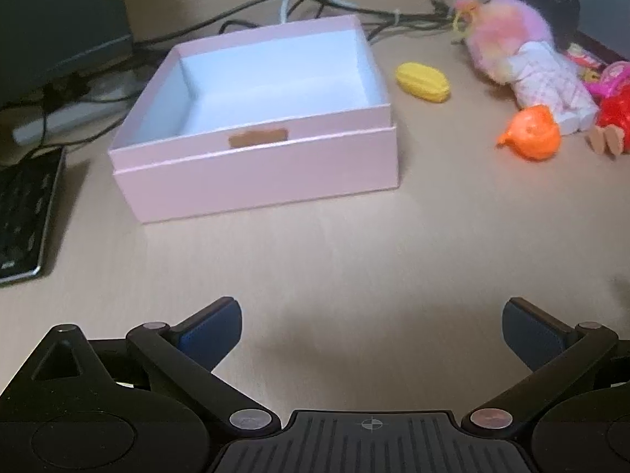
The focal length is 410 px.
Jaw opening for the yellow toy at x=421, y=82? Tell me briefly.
Roughly 3.3 cm.
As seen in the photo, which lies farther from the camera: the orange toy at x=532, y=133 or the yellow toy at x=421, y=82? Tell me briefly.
The farther one is the yellow toy.
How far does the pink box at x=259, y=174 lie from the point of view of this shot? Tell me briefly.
Estimated at 26.2 cm.
